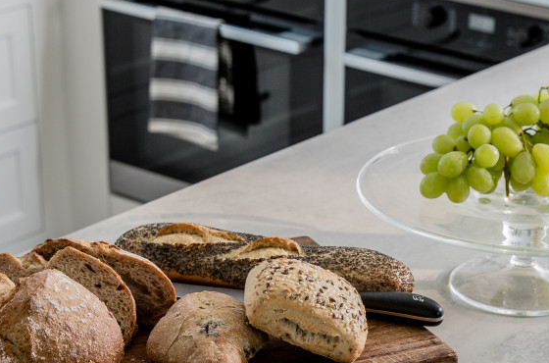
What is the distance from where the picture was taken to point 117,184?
10.1 feet

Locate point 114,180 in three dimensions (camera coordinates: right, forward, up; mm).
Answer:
(-455, 3090, 4)

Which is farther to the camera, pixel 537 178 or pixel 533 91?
pixel 533 91

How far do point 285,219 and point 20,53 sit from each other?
1.87 m

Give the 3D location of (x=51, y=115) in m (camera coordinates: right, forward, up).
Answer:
(-0.62, 3.04, 0.18)

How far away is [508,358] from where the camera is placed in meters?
0.94

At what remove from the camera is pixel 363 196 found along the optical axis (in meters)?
1.03

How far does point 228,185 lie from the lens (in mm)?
1285

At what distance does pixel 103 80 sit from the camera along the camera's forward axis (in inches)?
117

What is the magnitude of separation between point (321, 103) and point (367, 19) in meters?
0.25

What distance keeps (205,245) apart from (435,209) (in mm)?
221

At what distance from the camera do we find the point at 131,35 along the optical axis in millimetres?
2875

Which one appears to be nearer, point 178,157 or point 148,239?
point 148,239

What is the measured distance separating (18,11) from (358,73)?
96cm

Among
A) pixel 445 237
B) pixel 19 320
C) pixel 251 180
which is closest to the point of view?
pixel 19 320

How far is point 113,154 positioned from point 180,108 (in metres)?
0.40

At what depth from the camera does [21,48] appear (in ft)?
9.47

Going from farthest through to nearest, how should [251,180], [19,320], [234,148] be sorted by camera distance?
[234,148]
[251,180]
[19,320]

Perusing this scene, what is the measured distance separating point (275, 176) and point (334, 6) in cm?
121

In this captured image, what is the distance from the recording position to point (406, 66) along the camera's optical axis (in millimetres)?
2382

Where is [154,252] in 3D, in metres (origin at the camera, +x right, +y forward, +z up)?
(-0.11, 1.02, -0.07)

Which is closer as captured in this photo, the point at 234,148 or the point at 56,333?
the point at 56,333

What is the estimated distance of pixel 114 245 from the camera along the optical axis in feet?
3.24
